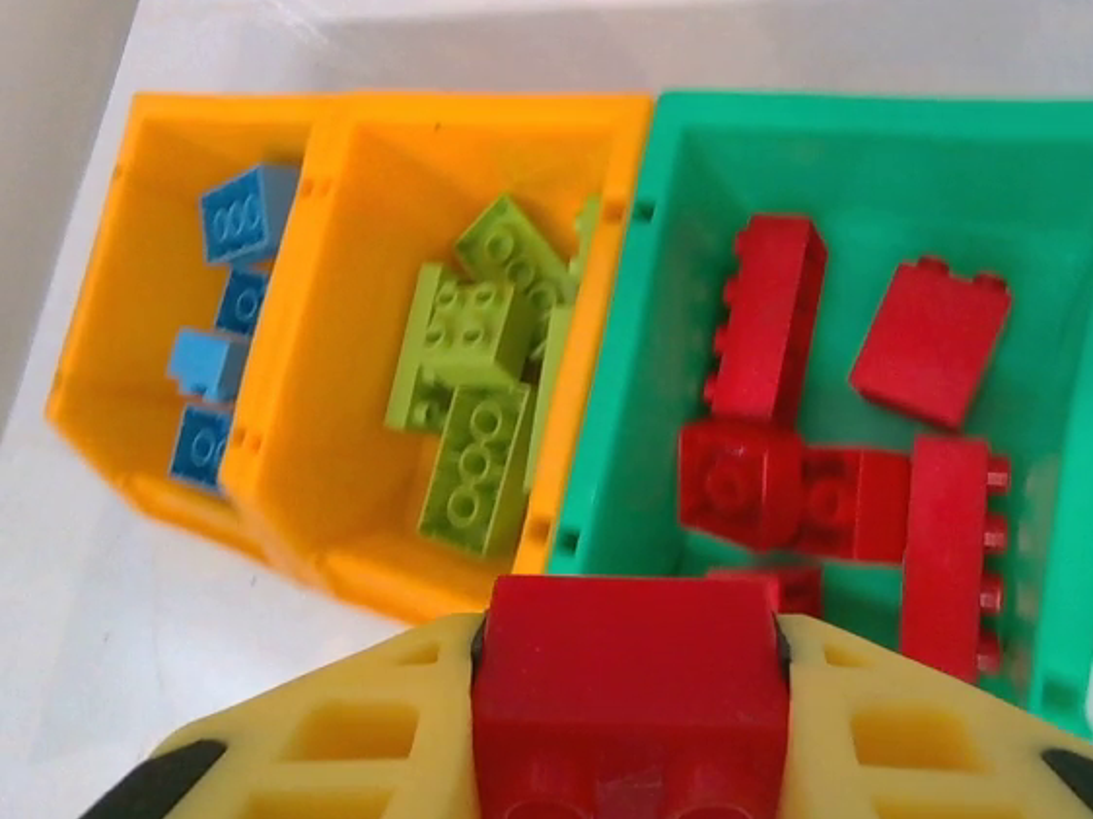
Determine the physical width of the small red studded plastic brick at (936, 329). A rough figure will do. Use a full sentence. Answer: The real width of the small red studded plastic brick at (936, 329) is roughly 0.03 meters.
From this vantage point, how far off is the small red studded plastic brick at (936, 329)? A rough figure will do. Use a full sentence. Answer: The z-distance from the camera to the small red studded plastic brick at (936, 329) is 0.21 meters.
